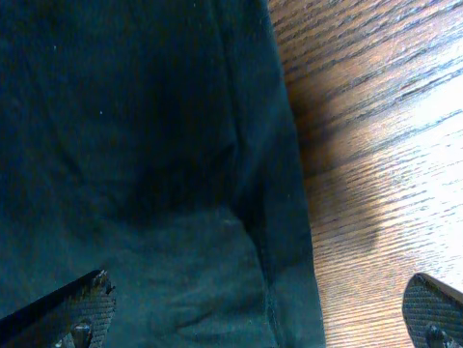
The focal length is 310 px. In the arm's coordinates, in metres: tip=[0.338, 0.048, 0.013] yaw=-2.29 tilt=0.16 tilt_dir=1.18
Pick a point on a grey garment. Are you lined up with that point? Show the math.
Grey garment: at (127, 172)
Where the gripper would land: (267, 241)
Error right in the picture ≈ -0.049 m
Error up in the picture ≈ 0.025 m
Picture right, in the arm's axes = (cos(yaw), sin(yaw)) = (cos(-2.29), sin(-2.29)) = (-0.659, -0.752)
Picture up, in the arm's axes = (-sin(yaw), cos(yaw)) = (0.752, -0.659)
Move = error right * picture right + error up * picture up = -0.049 * (-0.659, -0.752) + 0.025 * (0.752, -0.659) = (0.051, 0.020) m
Target = tip + move = (0.338, 0.048) + (0.051, 0.020) = (0.389, 0.068) m
Distance to move = sqrt(0.051^2 + 0.020^2) = 0.055 m
Lined up (within 0.02 m)? 0.055 >= 0.02, so no
